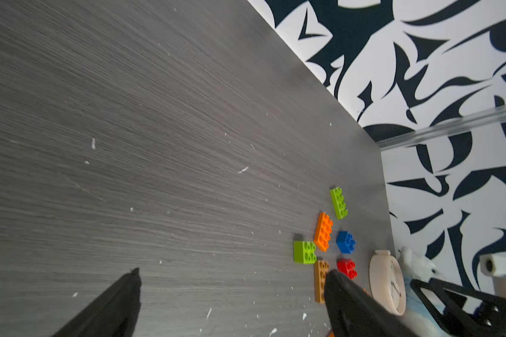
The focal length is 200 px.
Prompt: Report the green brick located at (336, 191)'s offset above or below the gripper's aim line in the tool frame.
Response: Down 15.6 centimetres.

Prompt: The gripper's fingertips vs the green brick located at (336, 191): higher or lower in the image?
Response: Lower.

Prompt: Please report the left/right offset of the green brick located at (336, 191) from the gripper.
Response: Right 24.8 centimetres.

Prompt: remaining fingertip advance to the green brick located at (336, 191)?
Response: 32.8 centimetres.

